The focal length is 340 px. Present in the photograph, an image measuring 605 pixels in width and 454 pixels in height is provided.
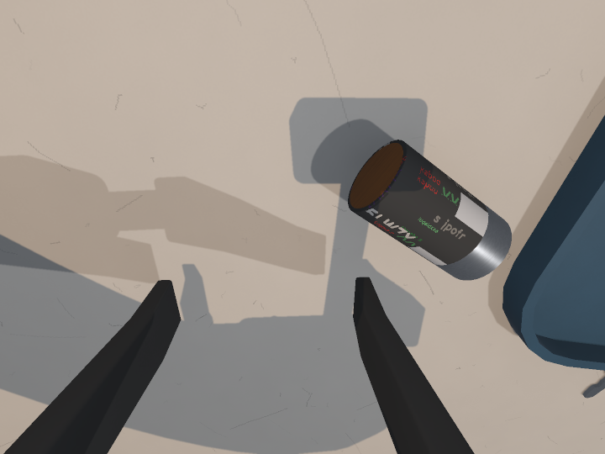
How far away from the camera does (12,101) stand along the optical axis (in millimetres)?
129

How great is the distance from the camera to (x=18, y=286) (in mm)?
171

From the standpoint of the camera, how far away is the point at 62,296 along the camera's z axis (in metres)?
0.175

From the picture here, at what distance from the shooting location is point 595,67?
135 millimetres

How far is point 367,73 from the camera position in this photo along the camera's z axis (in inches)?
5.16

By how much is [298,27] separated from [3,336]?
21.8cm

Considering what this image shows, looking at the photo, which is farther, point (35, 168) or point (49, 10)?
point (35, 168)

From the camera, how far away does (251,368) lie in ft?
0.688

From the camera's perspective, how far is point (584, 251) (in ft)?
0.575

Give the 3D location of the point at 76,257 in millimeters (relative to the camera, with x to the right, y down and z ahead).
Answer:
(-109, 15, 164)

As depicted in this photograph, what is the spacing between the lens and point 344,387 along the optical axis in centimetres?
22.3

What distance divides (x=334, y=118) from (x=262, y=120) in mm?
29

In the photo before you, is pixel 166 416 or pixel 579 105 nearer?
pixel 579 105

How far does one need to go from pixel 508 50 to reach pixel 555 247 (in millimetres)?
90

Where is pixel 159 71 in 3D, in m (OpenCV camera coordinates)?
(-0.053, -0.058, 0.127)

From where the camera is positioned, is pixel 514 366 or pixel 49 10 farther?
pixel 514 366

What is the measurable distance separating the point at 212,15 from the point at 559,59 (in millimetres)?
132
